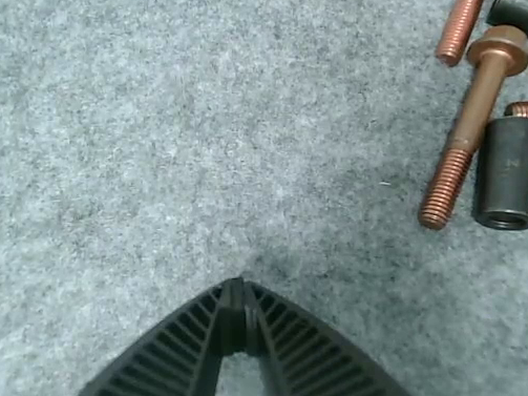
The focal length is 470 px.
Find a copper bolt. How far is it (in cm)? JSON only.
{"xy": [499, 54], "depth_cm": 16.4}
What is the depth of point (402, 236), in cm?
16.0
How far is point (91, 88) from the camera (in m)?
0.176
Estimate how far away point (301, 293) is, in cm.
15.5
